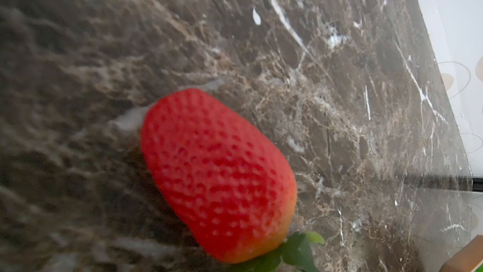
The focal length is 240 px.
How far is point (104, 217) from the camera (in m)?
0.070
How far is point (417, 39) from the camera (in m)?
0.295
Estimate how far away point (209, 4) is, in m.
0.094
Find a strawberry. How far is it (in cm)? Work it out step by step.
Location: (215, 177)
Opposite edges: (172, 208), (265, 136)
Apparent span = sqrt((265 - 172)^2 + (208 - 136)^2) = 118 px
Physical span: about 3.5 cm
Distance from the camera = focal length * physical span / apparent span = 240 * 3.5 / 118 = 7.1 cm
